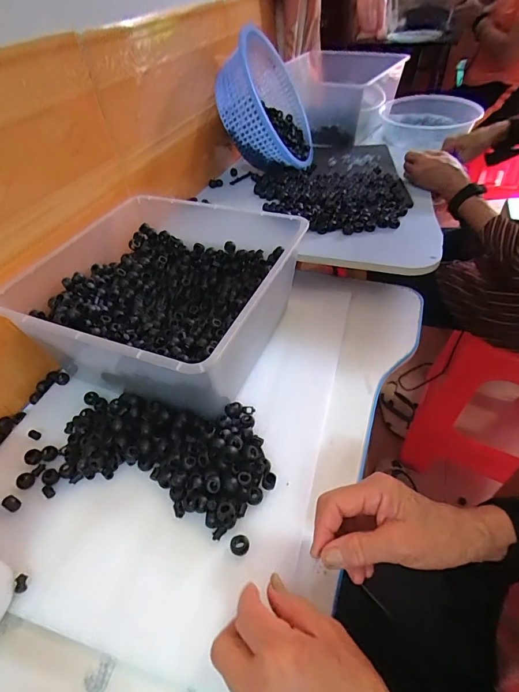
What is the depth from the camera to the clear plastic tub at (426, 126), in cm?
93.1
